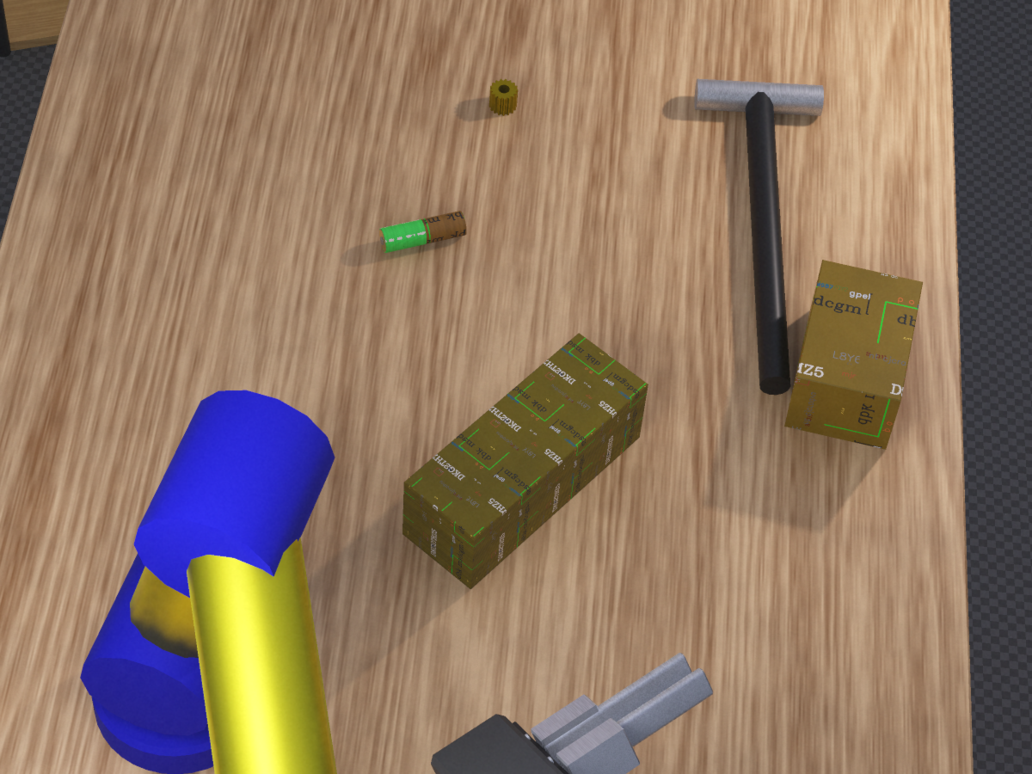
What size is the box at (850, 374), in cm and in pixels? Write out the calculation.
True span ≈ 13.8 cm
Edges: (837, 437), (874, 271)
Span in the image = √((874 - 837)² + (437 - 271)²) = 170 px
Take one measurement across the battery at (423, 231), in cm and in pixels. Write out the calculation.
True span ≈ 7.3 cm
Edges: (380, 241), (465, 222)
Span in the image = √((465 - 380)² + (241 - 222)²) = 87 px
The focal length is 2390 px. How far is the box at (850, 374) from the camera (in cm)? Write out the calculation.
Distance = focal length · true span / span in the image = 2390 · 13.8 / 170 = 194.0 cm
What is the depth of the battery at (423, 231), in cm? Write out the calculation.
Distance = focal length · true span / span in the image = 2390 · 7.3 / 87 = 200.5 cm
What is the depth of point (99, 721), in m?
1.688
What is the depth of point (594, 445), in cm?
181.6
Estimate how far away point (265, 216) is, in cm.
200.0
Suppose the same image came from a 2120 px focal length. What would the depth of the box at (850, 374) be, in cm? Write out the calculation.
Distance = focal length · true span / span in the image = 2120 · 13.8 / 170 = 172.1 cm
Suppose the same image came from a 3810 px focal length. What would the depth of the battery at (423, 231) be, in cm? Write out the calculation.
Distance = focal length · true span / span in the image = 3810 · 7.3 / 87 = 319.7 cm
